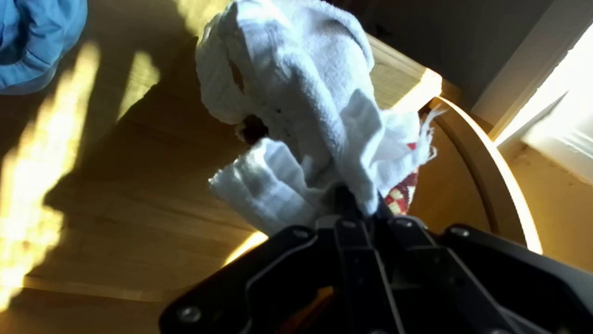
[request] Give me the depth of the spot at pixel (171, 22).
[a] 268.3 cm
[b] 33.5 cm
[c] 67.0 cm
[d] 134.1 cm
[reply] [b] 33.5 cm
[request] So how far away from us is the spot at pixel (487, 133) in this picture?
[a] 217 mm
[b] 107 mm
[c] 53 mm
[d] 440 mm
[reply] [d] 440 mm
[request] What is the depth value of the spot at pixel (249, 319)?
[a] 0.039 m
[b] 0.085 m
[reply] [b] 0.085 m
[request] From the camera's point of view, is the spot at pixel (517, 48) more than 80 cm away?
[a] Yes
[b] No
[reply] [b] No
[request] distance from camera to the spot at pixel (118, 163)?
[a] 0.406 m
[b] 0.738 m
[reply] [a] 0.406 m
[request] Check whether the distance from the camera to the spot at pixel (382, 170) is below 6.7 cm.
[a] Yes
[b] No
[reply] [b] No
